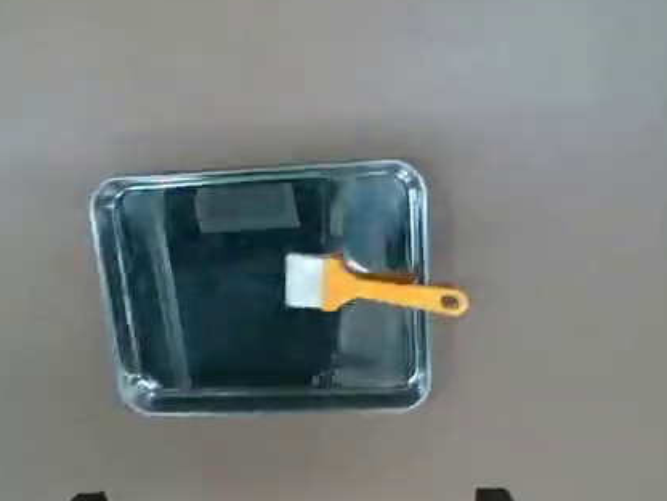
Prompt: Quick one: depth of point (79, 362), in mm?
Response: 549 mm

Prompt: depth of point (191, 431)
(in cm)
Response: 55 cm

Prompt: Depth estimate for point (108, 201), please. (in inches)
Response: 20 in

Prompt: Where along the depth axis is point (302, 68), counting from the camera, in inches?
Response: 19 in

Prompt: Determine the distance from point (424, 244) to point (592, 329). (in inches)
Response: 6 in

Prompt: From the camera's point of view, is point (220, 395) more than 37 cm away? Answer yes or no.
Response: yes

